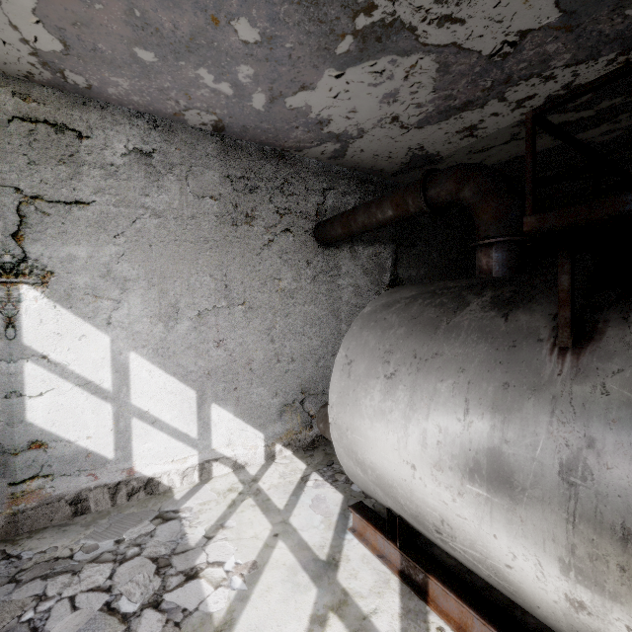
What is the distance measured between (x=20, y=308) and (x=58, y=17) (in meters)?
3.88

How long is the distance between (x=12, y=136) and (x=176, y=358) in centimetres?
417

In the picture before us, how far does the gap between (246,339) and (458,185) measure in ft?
15.6

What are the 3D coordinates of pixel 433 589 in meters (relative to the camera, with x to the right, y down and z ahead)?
(1.33, 3.10, 3.58)

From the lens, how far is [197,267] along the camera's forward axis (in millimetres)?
6164

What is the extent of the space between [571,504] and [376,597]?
108 inches

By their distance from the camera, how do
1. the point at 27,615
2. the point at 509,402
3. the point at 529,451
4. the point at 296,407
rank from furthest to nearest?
the point at 296,407 > the point at 27,615 > the point at 509,402 > the point at 529,451

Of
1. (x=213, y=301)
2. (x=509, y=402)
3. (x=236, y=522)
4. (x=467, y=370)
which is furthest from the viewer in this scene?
(x=213, y=301)

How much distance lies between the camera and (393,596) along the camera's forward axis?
144 inches

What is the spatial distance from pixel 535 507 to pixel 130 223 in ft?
21.5

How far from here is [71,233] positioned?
511 cm

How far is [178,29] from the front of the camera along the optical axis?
3979 mm

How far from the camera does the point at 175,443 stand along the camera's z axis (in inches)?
236

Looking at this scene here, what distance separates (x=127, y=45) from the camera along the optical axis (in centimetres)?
421

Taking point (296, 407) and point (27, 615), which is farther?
point (296, 407)

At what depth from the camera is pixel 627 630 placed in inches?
76.6

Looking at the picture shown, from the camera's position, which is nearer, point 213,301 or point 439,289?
point 439,289

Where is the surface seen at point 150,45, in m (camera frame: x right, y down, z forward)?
(-2.21, -3.61, 4.22)

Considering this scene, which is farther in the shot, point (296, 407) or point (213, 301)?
point (296, 407)

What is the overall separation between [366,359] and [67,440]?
16.5 ft

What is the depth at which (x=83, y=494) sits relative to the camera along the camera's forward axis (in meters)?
5.24

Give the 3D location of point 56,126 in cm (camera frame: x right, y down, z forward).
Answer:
(-410, -299, 500)

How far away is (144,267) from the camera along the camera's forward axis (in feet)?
18.6
